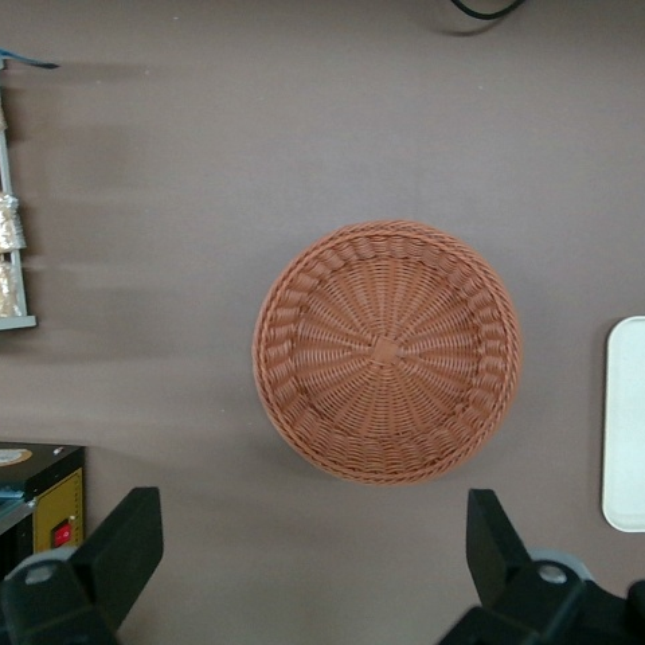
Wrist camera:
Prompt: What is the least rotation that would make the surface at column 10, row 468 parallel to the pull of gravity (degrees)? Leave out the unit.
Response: 2

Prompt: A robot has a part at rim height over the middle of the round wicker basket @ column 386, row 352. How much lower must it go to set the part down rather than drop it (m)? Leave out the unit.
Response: 0.04

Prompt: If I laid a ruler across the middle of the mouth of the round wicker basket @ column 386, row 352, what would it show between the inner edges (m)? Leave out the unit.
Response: 0.27

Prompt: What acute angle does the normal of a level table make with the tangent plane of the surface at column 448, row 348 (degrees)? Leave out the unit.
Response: 89

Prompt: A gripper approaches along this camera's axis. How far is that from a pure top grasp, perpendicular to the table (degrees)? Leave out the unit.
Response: 6

